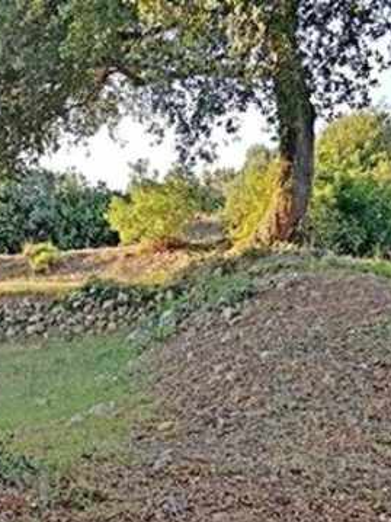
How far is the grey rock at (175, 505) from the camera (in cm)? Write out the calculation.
Endpoints: (162, 504), (188, 504)
True size ≈ 9.8 cm
Size in the image = 188 - 162 = 26 px
Focal length ≈ 950 px
Depth = focal length * true size / size in the image = 950 * 9.8 / 26 = 358.1 cm
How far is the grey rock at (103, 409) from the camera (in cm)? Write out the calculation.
Endpoints: (87, 411), (116, 407)
True size ≈ 19.0 cm
Size in the image = sqrt((116 - 87)^2 + (411 - 407)^2) = 29 px
Depth = focal length * true size / size in the image = 950 * 19.0 / 29 = 622.4 cm
